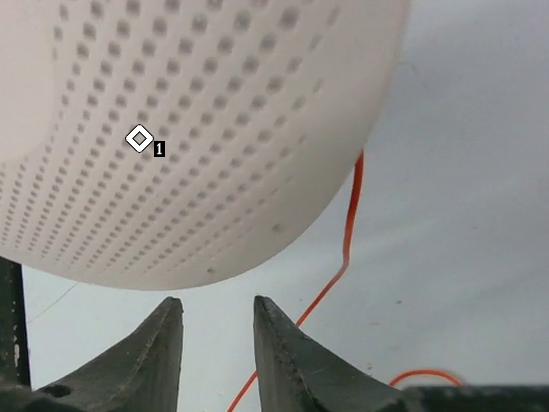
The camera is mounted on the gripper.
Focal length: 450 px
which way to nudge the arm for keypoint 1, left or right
Left.
